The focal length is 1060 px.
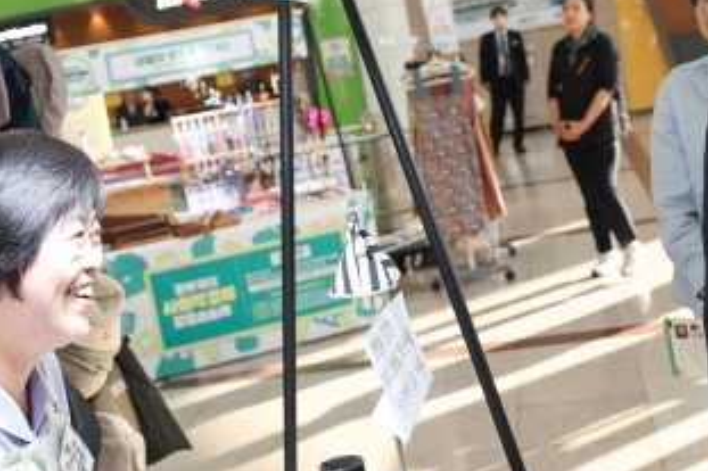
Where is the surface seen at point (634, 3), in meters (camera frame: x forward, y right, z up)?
(13.43, 3.50, 2.91)

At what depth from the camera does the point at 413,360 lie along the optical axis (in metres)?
1.99

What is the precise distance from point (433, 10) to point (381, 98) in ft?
27.6

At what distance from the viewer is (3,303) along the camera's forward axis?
1564mm

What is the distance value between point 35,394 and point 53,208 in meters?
0.35

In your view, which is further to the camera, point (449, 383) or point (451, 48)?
point (451, 48)

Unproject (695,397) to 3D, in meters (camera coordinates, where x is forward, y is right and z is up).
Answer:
(4.62, 1.46, -0.69)

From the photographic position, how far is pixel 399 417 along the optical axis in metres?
1.86

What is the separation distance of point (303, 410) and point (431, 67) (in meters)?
2.88

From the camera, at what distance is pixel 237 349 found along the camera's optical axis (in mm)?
6615

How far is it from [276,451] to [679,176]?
2.49m

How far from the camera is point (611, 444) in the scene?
4251 millimetres

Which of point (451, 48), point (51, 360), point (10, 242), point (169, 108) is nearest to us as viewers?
point (10, 242)

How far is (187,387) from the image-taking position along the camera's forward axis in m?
6.19

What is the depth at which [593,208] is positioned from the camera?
685 centimetres

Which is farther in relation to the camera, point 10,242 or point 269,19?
point 269,19

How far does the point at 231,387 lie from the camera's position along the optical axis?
238 inches

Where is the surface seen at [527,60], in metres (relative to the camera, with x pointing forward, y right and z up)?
(14.05, 2.27, 2.31)

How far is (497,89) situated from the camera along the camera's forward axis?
12.6 m

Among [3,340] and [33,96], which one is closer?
[3,340]

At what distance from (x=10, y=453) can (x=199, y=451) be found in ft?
11.6

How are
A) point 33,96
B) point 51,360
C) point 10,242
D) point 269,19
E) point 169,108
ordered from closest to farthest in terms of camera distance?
point 10,242 < point 51,360 < point 33,96 < point 269,19 < point 169,108

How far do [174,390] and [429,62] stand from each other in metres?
2.87
